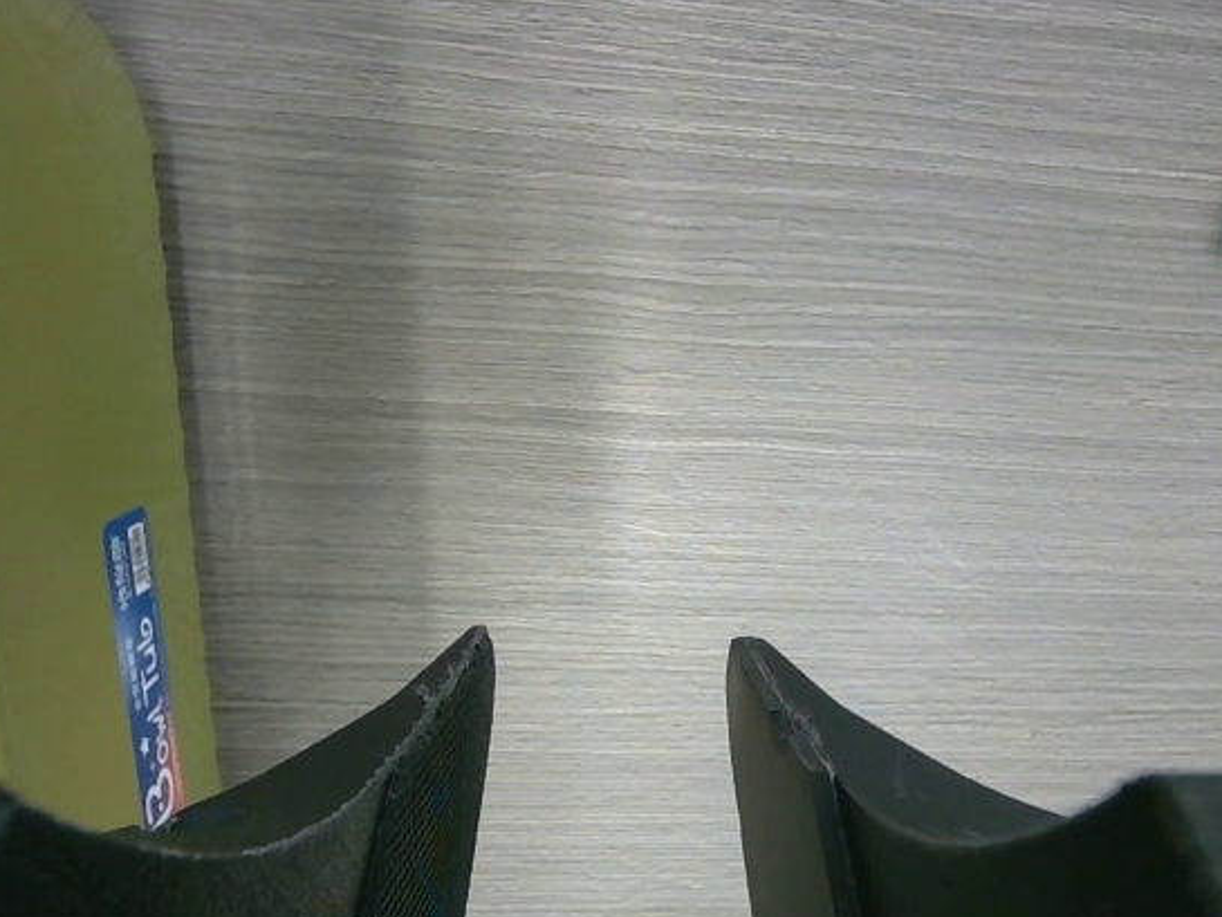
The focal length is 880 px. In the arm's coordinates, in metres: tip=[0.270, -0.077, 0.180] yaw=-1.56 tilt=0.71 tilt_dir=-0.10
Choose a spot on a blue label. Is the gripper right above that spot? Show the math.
Blue label: pixel (128, 534)
Spot straight below the gripper: (574, 513)
Error right in the picture ≈ -0.117 m
Error up in the picture ≈ 0.007 m, after correcting for the viewing angle (in raw pixels, the point is below the landing spot)
Picture right, in the arm's axes = (cos(yaw), sin(yaw)) = (cos(-1.56), sin(-1.56)) = (0.011, -1.000)
Picture up, in the arm's axes = (-sin(yaw), cos(yaw)) = (1.000, 0.011)
Move = error right × picture right + error up × picture up = -0.117 × (0.011, -1.000) + 0.007 × (1.000, 0.011) = (0.006, 0.117) m
Target = tip + move = (0.270, -0.077) + (0.006, 0.117) = (0.276, 0.040) m
Length of the move = √(0.006² + 0.117²) = 0.117 m
Lined up (within 0.02 m)? 0.117 ≥ 0.02, so no
